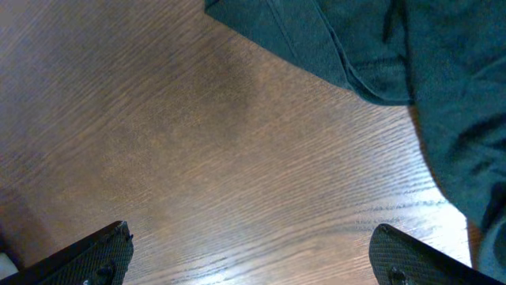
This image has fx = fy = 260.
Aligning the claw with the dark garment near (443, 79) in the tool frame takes 11.2 cm right and 4.2 cm up.
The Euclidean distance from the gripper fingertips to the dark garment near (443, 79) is 14.3 cm.
